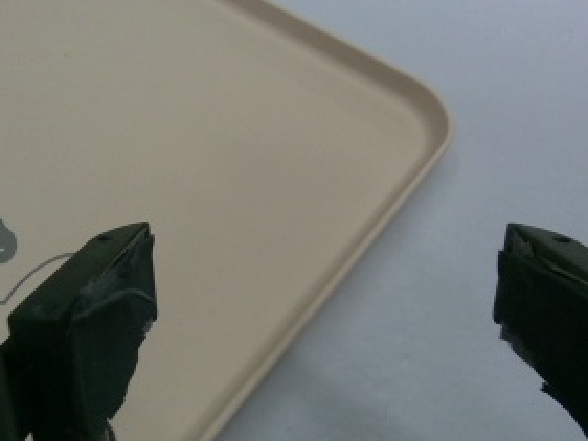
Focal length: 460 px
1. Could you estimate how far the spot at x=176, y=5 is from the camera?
~255 millimeters
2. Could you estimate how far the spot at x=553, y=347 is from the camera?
~81 millimeters
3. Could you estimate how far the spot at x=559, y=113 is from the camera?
~241 millimeters
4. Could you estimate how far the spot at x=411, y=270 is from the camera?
~178 millimeters
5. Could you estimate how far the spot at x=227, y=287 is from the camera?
~164 millimeters
